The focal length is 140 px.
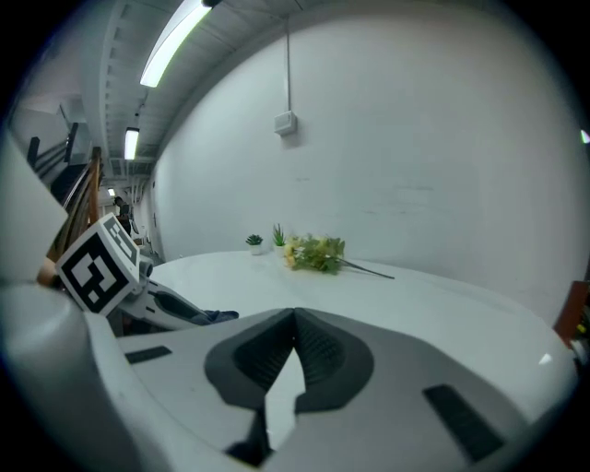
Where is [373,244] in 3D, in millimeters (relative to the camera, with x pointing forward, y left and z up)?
(454, -277, -23)

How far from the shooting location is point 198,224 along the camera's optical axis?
42.36 inches

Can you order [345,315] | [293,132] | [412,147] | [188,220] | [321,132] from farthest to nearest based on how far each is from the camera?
[188,220] → [293,132] → [321,132] → [412,147] → [345,315]

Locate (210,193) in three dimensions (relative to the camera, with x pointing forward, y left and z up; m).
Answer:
(0.903, 0.625, 0.332)

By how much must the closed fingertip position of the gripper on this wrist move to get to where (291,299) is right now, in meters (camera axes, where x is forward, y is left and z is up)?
(0.180, 0.001, -0.079)

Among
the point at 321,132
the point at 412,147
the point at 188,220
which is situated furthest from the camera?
the point at 188,220

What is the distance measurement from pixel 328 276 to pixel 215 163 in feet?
3.342

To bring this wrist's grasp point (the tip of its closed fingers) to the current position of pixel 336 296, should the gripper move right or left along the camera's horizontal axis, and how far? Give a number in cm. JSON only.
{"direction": "right", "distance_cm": 9.6}

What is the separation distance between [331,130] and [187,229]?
1528 mm

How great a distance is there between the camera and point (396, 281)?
317 millimetres

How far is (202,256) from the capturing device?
0.579m

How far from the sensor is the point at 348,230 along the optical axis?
496 millimetres

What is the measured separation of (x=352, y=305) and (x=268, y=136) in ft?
2.481

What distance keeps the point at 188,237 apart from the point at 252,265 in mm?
1252

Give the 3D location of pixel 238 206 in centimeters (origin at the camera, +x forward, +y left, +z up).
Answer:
(76.4, 33.4, 18.8)

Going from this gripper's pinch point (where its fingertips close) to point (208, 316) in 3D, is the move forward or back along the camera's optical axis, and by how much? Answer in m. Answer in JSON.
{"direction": "forward", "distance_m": 0.069}

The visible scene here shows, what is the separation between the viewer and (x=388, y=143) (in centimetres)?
36.7

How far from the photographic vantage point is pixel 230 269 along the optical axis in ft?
1.465

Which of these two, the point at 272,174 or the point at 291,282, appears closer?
the point at 291,282

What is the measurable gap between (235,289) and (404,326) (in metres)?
0.367

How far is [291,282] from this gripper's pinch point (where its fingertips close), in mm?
260

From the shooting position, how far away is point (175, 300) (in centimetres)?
16.3

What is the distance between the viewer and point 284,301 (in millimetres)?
279

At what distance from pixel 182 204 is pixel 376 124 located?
172.7cm

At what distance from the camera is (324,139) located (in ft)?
1.550

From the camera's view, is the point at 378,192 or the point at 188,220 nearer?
the point at 378,192

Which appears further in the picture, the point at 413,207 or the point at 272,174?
the point at 272,174
